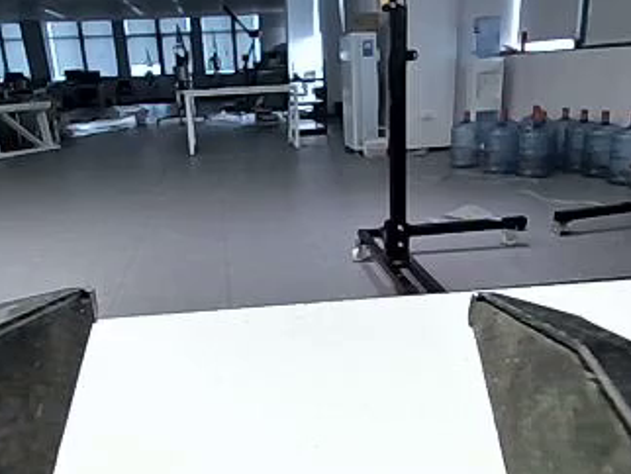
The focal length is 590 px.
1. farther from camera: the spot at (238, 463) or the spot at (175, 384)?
spot at (175, 384)
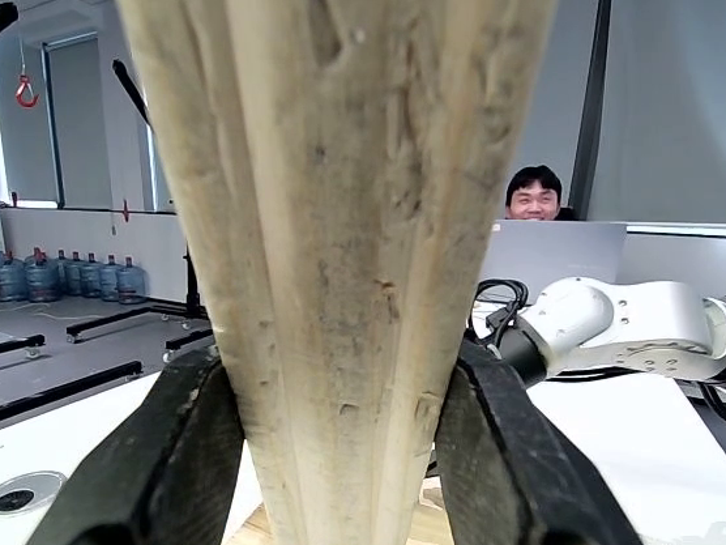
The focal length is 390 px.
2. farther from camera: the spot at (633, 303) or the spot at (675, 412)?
spot at (675, 412)
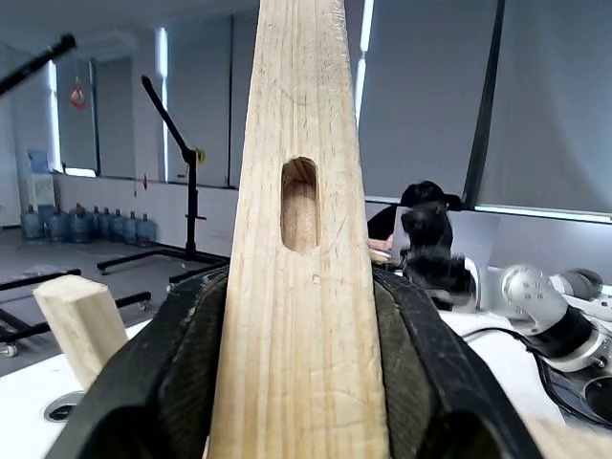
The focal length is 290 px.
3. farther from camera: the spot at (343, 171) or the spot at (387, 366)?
spot at (343, 171)
